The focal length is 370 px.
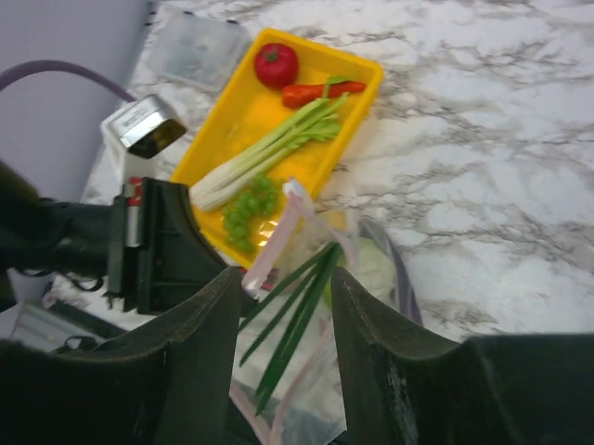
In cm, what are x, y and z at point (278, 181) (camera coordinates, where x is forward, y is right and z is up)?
(63.1, -3.5, 7.4)

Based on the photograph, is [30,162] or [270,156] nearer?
[270,156]

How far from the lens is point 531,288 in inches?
18.87

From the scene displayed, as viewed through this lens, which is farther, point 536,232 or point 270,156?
point 270,156

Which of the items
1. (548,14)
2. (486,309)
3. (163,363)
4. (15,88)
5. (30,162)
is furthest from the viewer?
(30,162)

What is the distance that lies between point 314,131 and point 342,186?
4.11 inches

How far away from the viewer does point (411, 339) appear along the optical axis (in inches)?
2.92

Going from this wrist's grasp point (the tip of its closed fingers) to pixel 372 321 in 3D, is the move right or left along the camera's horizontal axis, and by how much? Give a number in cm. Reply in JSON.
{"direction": "right", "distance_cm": 2.4}

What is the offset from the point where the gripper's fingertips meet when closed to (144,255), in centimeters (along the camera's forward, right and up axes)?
(11.5, -10.7, -0.3)

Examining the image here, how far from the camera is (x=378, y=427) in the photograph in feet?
0.22

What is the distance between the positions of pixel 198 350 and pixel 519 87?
24.47 inches

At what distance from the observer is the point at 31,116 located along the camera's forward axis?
697 mm

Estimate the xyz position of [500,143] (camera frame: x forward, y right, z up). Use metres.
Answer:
(0.531, 0.296, 0.119)

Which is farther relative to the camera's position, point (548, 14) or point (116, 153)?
point (548, 14)

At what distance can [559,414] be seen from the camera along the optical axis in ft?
0.10

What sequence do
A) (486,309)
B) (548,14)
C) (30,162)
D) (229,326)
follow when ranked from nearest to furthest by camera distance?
(229,326) < (486,309) < (548,14) < (30,162)

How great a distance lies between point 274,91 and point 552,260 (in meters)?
0.51

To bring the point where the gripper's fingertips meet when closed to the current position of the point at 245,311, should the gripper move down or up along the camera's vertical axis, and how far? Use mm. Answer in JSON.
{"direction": "down", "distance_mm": 47}

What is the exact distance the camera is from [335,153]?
0.55m

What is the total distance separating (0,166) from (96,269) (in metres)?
0.09

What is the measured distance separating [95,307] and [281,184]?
17.57 inches

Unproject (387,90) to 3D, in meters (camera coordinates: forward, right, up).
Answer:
(0.608, 0.147, 0.225)

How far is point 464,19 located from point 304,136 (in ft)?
1.06

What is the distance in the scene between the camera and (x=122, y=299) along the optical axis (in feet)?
0.86

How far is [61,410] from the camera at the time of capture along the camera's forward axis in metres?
0.04

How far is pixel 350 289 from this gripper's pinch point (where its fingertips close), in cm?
4.3

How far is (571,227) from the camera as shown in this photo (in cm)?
47.9
